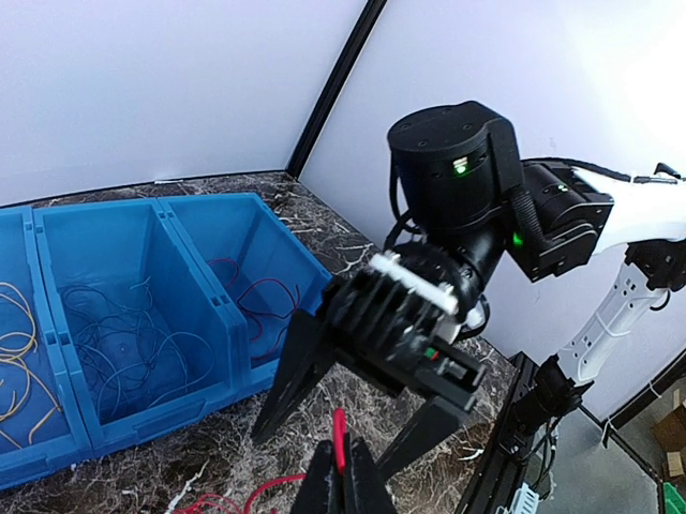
Question: From this vantage point, how far off is pixel (521, 424)?
Answer: 51.0 centimeters

Question: Depth to pixel (164, 28), please.
Answer: 45.8 centimeters

Question: Is pixel (175, 356) less than 90 centimeters from the camera?
Answer: yes

Question: Could you check if pixel (114, 135) is closer to the camera than 30 centimeters?
Answer: no

Question: How far do you reckon pixel (114, 135) is from pixel (569, 35)?
Answer: 85.8 centimeters

Question: I'd like the distance from the camera to pixel (614, 147).
Answer: 53.1 centimeters

Question: Now find how far pixel (175, 356) is from pixel (228, 248).
Answer: 20.0 centimeters

Question: How far back from the lens is pixel (569, 35)?
Answer: 52.1 centimeters

